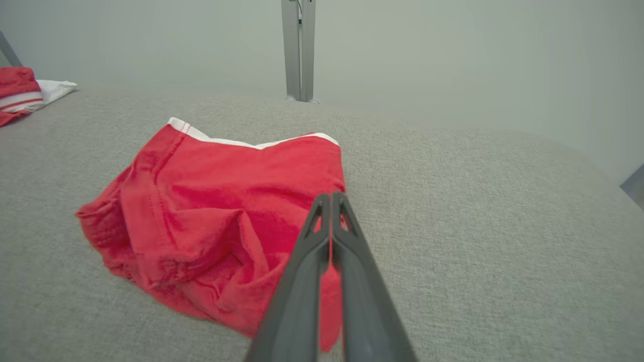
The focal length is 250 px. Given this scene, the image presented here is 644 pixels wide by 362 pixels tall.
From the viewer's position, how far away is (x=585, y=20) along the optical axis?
47.1 cm

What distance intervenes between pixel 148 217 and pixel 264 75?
2.019ft

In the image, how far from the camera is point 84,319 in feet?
0.497

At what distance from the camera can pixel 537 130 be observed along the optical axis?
63.6 centimetres

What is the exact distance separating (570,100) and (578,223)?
538 mm

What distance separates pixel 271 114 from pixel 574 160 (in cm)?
42.5

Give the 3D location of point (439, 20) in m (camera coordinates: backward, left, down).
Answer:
(-0.525, -0.253, -0.343)

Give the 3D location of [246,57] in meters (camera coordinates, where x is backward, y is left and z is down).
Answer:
(-0.653, 0.200, -0.324)

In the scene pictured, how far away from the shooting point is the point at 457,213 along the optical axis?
0.230 meters

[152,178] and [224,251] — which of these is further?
[152,178]

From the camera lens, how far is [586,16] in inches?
18.38

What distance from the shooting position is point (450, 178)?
0.268 meters

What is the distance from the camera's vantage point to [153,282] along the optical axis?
0.434 feet

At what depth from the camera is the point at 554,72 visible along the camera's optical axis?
54.4 cm

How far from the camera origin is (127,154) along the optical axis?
10.27 inches

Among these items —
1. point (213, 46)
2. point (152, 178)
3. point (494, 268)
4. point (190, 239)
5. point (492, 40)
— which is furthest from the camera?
point (213, 46)

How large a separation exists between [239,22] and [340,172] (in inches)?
23.13

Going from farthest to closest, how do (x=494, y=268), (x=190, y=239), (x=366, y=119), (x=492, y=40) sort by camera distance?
(x=492, y=40)
(x=366, y=119)
(x=494, y=268)
(x=190, y=239)

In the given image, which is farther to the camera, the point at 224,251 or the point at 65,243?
the point at 65,243

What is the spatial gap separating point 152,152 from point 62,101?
0.332 meters

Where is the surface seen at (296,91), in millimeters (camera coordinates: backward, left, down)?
(-693, 72, -247)

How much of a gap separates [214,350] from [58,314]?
0.110 m

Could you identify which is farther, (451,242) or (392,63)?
(392,63)
